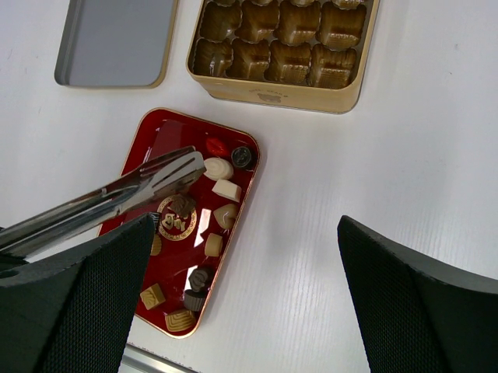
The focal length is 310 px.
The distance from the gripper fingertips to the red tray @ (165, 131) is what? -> 27.4 centimeters.
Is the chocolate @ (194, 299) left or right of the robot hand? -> Left.
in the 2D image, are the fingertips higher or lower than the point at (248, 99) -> Lower.
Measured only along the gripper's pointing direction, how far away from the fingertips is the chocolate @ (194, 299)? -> 3.4 centimeters.
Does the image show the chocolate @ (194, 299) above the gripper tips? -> No.
